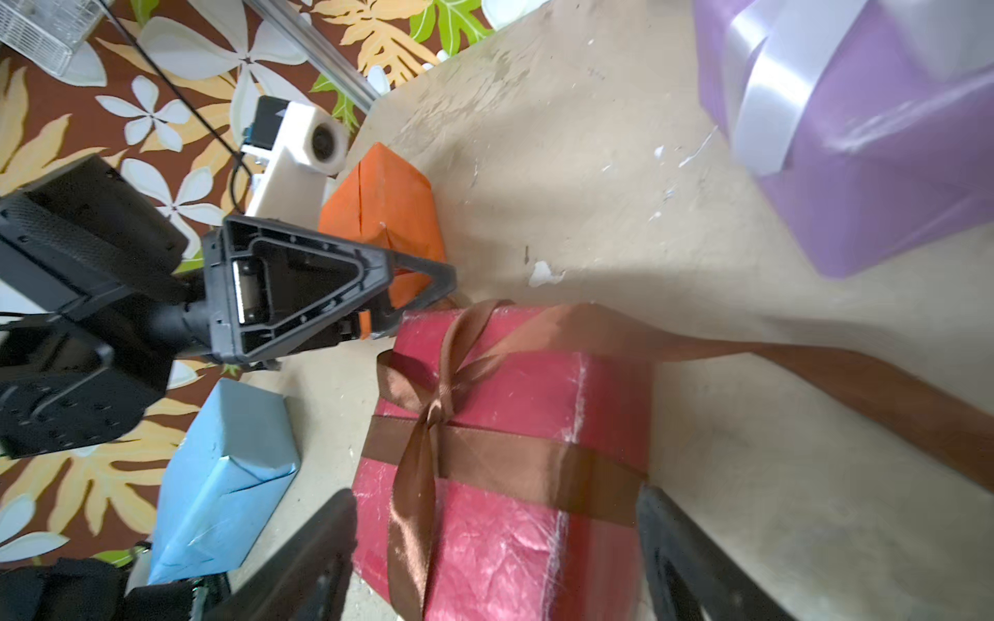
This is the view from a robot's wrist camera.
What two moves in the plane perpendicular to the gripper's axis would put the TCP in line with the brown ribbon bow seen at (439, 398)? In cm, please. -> To line the gripper up with the brown ribbon bow seen at (439, 398) in its own frame, it should move 2.7 cm left and 2.0 cm down.
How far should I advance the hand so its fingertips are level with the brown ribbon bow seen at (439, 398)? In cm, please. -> Counting only the direction the gripper points, the brown ribbon bow seen at (439, 398) is ahead of the jaw tips by 6.7 cm.
